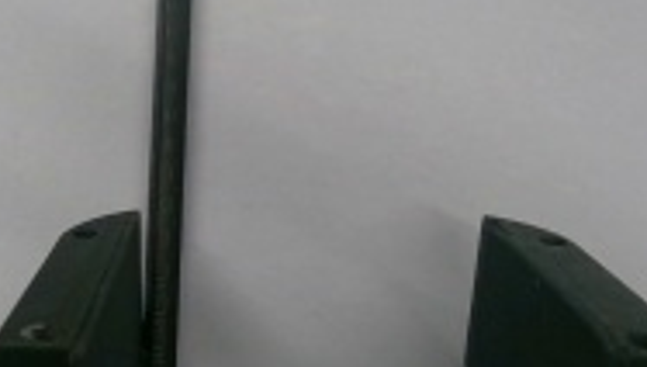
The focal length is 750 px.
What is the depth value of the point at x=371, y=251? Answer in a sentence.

The point at x=371, y=251 sits 12.0 cm from the camera.

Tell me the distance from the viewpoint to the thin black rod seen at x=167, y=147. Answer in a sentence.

From where the picture was taken, the thin black rod seen at x=167, y=147 is about 12.0 cm away.

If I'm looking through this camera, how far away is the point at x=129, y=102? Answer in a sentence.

The point at x=129, y=102 is at a depth of 12.2 cm.

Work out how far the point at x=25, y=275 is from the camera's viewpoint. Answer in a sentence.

The camera sees the point at x=25, y=275 at a depth of 11.0 cm.

